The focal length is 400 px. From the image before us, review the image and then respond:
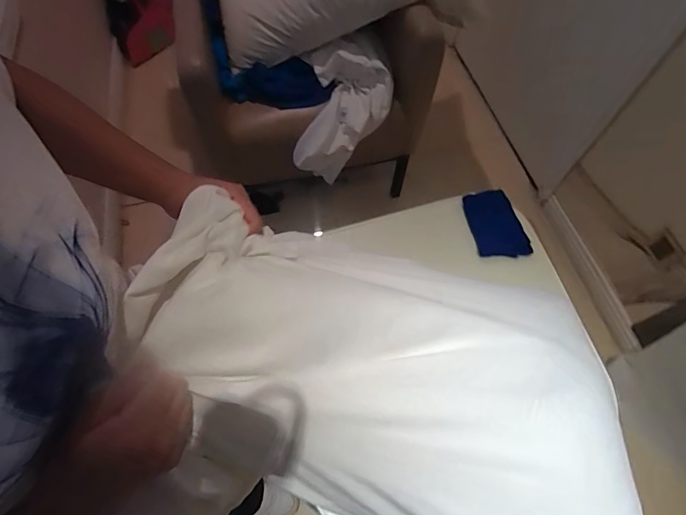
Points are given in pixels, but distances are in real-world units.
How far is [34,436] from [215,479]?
16.0 centimetres

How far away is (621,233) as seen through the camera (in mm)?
1239

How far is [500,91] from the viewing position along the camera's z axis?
1485mm

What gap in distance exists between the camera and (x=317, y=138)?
1098 mm

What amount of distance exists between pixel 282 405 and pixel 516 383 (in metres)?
0.241

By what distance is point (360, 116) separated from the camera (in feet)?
3.556

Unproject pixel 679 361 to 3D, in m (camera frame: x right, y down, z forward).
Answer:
(0.865, 0.267, 1.019)

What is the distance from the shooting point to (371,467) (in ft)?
1.149

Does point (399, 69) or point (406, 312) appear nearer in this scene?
point (406, 312)

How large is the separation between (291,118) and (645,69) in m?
1.008

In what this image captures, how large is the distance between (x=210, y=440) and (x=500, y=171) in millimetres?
1595

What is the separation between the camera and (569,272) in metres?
1.411

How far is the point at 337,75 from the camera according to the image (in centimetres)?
109.1

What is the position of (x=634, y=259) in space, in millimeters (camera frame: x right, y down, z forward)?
(874, 7, 1186)

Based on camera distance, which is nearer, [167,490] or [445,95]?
[167,490]

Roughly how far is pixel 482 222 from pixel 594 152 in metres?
0.768

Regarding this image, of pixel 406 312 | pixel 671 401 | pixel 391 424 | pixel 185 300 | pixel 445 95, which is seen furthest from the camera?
pixel 445 95

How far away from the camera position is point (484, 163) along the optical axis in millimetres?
1666

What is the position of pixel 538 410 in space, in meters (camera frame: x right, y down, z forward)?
(0.198, 0.155, 0.401)

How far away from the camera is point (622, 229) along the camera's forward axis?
1.241m

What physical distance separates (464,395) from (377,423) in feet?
0.307

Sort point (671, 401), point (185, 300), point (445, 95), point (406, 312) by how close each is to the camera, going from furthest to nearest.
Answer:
1. point (445, 95)
2. point (671, 401)
3. point (406, 312)
4. point (185, 300)

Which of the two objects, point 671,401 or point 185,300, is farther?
point 671,401
